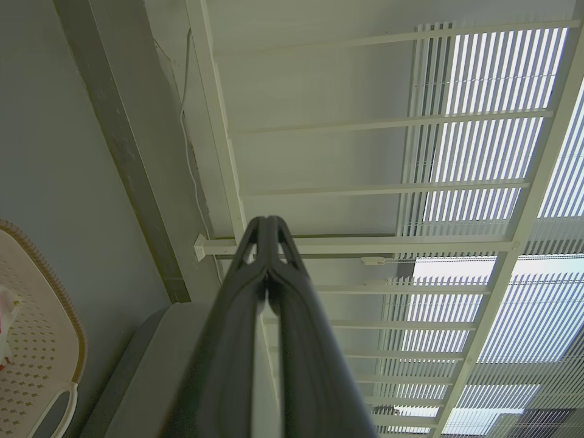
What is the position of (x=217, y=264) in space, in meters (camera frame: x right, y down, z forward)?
(-0.309, 0.190, 1.209)

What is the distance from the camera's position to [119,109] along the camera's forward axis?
23.78 inches

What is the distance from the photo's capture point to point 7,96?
15.97 inches

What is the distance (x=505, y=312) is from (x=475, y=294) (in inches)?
10.06

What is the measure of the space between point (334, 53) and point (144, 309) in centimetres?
89.7

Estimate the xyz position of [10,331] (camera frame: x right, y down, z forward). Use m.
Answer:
(-0.418, 0.170, 0.385)

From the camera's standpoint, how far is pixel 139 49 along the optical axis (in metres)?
0.67

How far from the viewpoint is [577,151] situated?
3.090 ft

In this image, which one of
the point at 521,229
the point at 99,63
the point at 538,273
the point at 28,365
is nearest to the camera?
the point at 28,365

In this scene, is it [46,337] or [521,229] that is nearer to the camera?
[46,337]

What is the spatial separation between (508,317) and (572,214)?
18.09 inches

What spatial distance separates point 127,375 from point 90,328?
0.418ft

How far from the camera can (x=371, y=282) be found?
1.16 metres

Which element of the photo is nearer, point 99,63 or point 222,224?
point 99,63

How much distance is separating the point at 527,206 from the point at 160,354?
100.0 cm

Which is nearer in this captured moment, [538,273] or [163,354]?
[163,354]

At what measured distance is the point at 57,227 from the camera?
50.7 cm

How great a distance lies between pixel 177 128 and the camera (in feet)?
2.84

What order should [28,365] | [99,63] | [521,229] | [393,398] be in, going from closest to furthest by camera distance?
[28,365], [99,63], [521,229], [393,398]

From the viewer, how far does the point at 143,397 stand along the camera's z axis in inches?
20.89

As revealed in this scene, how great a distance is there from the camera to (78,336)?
15.79 inches

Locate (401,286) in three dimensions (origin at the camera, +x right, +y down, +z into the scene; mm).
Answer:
(386, 241, 1114)

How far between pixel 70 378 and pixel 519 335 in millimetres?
1575
